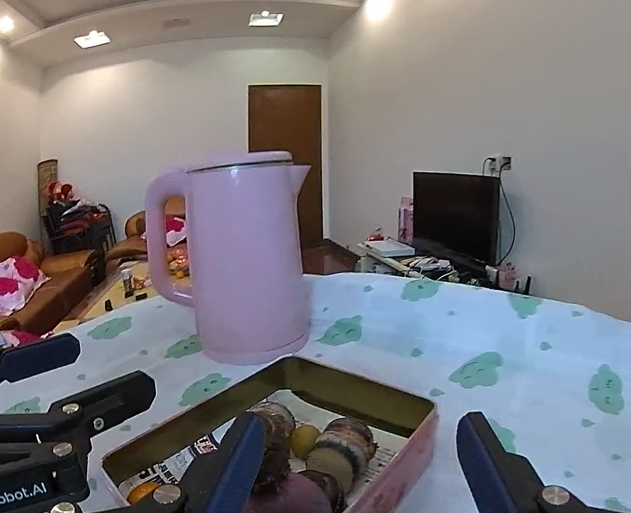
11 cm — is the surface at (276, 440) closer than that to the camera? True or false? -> false
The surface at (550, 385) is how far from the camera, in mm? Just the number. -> 314
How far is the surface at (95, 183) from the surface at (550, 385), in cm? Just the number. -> 462.6
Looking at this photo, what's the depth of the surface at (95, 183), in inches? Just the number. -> 151.4
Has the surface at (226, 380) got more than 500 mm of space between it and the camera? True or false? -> false
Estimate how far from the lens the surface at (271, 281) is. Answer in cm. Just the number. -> 41.2
